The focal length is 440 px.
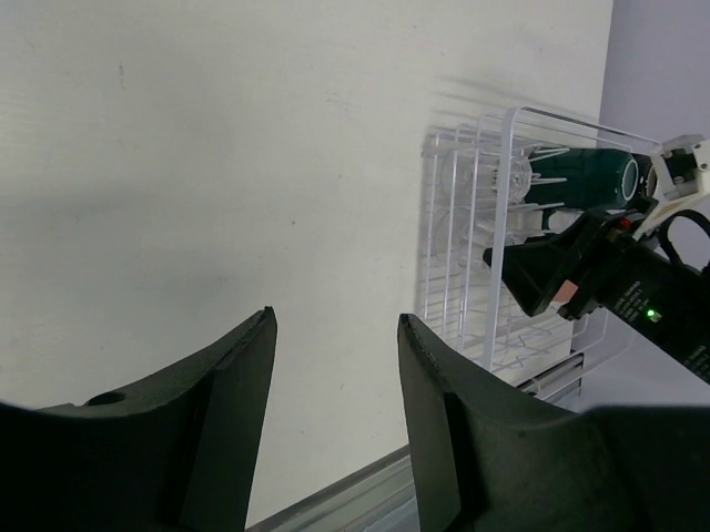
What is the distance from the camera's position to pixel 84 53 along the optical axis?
259 mm

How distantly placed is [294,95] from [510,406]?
1.099ft

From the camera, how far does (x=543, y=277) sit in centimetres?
36.2

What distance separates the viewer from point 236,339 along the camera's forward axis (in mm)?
112

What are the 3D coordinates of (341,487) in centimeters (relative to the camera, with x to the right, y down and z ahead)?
(-1.3, 23.6, 46.6)

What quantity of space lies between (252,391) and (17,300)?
0.23 meters

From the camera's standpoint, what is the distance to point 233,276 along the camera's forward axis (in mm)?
346

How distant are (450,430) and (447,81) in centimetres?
46.8

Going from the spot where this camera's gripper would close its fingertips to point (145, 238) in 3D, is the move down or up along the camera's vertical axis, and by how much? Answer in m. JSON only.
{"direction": "up", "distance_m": 0.038}

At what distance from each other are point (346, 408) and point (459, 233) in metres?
0.24

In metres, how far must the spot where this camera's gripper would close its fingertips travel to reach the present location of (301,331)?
0.26

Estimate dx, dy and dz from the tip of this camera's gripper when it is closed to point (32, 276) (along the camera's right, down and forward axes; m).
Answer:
(-0.189, -0.013, 0.111)

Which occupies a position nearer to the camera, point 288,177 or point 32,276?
point 32,276

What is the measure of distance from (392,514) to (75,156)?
0.51 m

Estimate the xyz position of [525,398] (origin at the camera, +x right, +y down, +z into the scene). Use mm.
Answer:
(31, 23, 78)

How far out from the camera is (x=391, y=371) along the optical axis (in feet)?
1.60

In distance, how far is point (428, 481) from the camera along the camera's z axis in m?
0.09

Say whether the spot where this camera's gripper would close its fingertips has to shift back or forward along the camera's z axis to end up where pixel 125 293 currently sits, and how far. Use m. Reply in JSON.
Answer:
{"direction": "forward", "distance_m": 0.147}

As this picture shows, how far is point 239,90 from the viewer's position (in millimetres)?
323

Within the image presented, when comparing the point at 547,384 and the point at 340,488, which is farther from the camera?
the point at 547,384

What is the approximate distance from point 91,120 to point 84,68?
0.03 meters

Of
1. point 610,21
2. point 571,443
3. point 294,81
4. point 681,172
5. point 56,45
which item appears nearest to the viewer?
point 571,443

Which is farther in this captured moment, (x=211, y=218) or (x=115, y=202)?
(x=211, y=218)

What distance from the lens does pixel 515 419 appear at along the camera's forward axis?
0.207 ft

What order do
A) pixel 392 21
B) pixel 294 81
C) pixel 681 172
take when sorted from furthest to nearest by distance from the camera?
pixel 392 21 → pixel 294 81 → pixel 681 172

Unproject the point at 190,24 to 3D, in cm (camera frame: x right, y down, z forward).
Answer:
(-11.1, -16.7, 29.3)

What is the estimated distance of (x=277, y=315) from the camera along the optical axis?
1.245 ft
